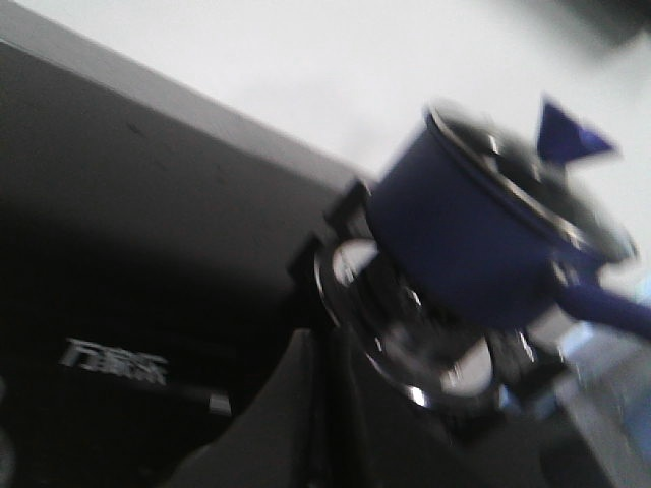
The blue knob located at <570, 132> and the handle located at <605, 304> are 11.5 cm apart.
The spot at <607, 60> is at a depth of 60.2 cm.
From the lens, the spot at <417, 203> is about 31.8 cm away.
The camera is separated from the handle located at <605, 304> by 25.7 cm.
From the lens, the blue knob located at <570, 132> is about 31.6 cm away.
Out of the spot at <142, 343> and the spot at <361, 441>, closest to the camera is the spot at <361, 441>.
